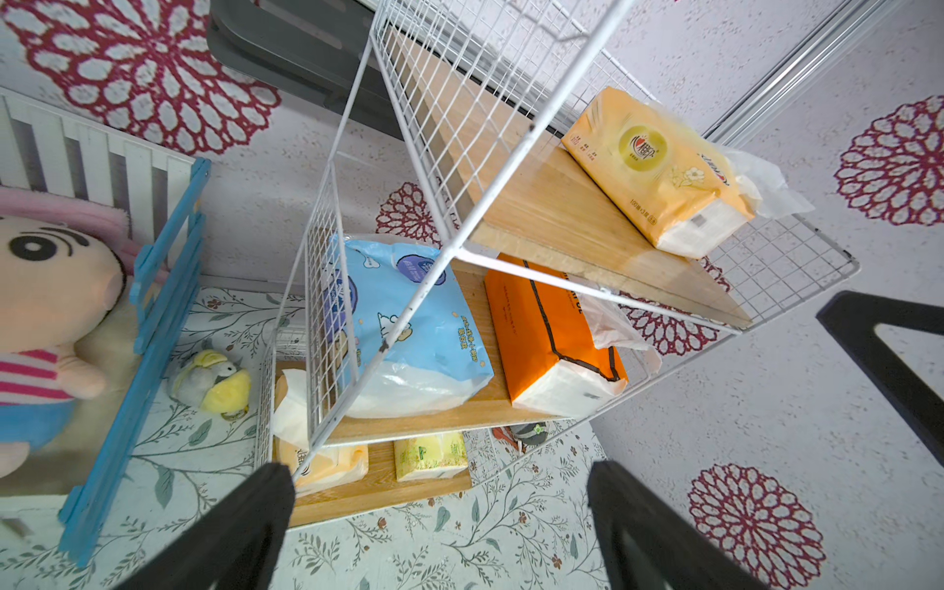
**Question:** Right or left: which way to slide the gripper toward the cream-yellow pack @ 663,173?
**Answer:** Right.

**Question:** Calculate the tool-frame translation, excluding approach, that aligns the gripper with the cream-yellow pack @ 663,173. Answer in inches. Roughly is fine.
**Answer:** 6 in right and 2 in up.

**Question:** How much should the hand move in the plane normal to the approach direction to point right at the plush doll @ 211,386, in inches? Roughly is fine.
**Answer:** 10 in left and 6 in down.

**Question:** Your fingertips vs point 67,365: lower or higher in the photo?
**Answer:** Lower.

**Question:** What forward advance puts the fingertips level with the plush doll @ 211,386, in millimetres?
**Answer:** Approx. 220 mm.

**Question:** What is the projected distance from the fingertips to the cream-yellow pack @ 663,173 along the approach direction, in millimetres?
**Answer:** Approx. 173 mm.

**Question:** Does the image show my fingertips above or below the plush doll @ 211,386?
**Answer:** Below.

